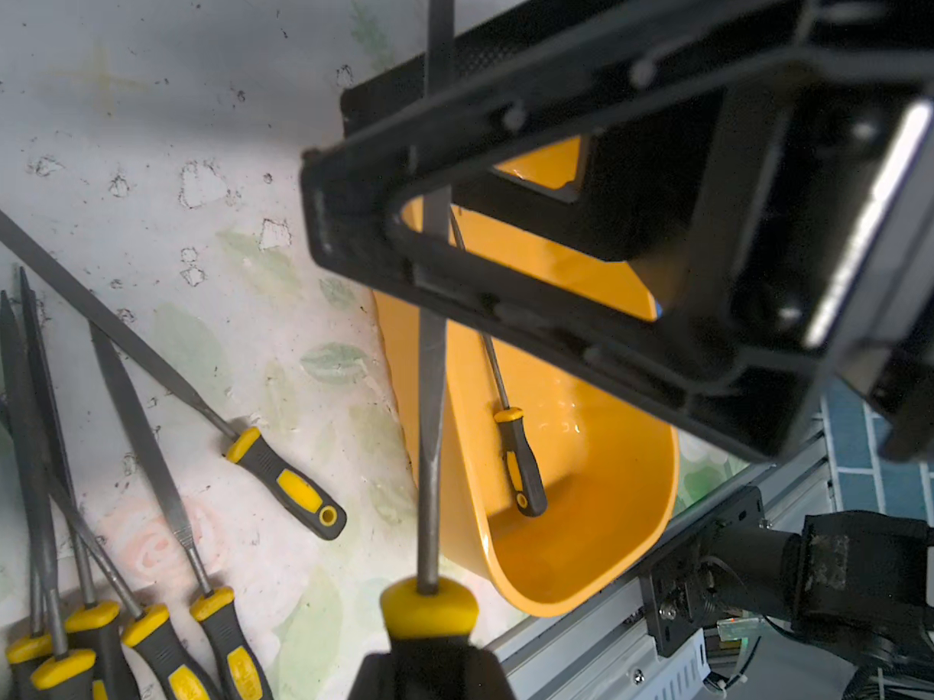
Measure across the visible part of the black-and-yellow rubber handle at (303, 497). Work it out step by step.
Actual size ≈ 6.0 cm
Edges: (237, 439), (341, 531)
Size in the image = √((341 − 237)² + (531 − 439)²) = 139 px
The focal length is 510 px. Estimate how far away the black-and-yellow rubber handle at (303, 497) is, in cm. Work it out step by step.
Depth = focal length × actual size ÷ size in the image = 510 × 6.0 ÷ 139 = 22.0 cm
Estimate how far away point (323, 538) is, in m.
0.230
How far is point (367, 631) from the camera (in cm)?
25.2
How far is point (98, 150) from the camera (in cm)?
20.0
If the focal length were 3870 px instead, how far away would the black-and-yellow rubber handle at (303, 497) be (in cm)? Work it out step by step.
Depth = focal length × actual size ÷ size in the image = 3870 × 6.0 ÷ 139 = 167.1 cm
